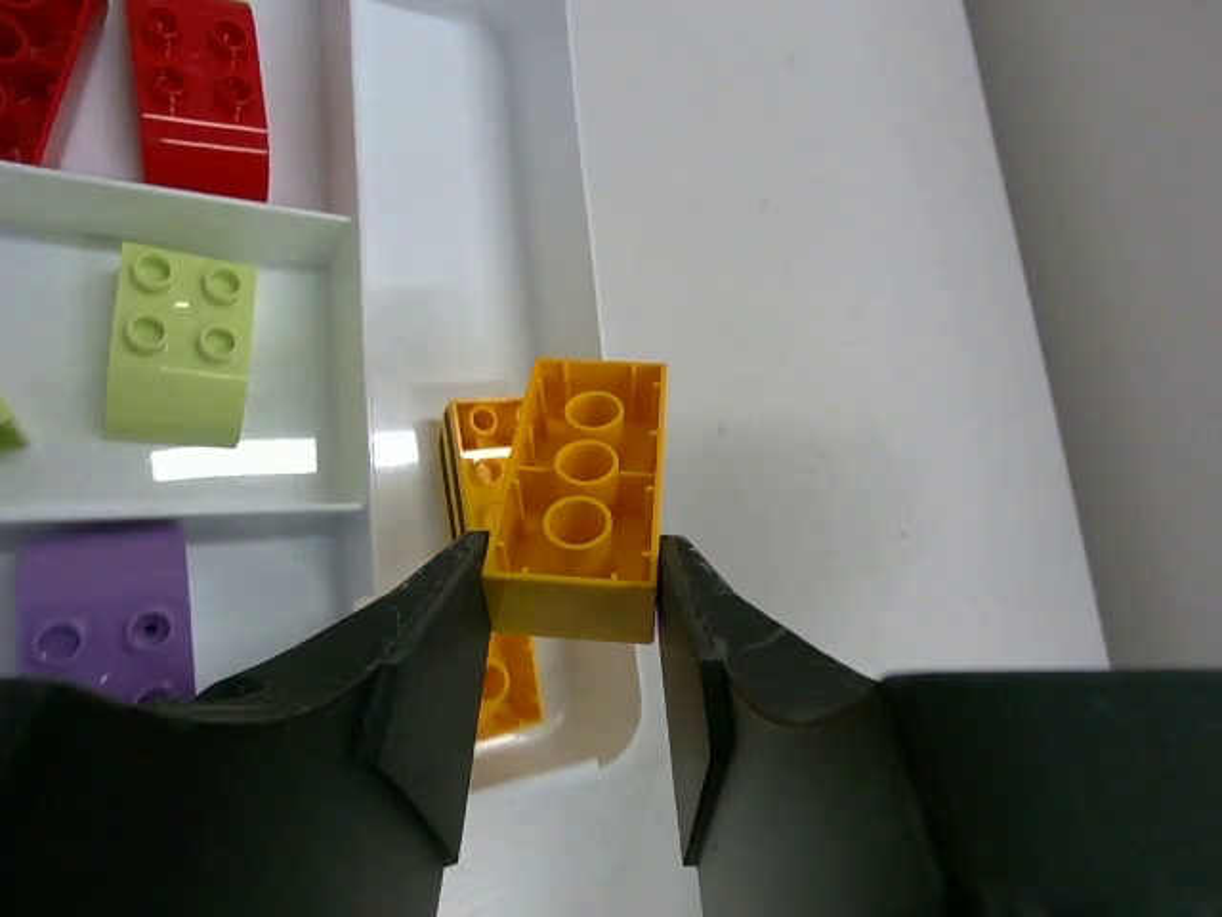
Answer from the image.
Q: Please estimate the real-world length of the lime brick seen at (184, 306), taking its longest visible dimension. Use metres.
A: 0.049 metres
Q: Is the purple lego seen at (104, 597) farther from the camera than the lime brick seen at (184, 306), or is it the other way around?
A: The lime brick
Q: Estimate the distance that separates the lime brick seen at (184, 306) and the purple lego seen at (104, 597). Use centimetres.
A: 7.6 centimetres
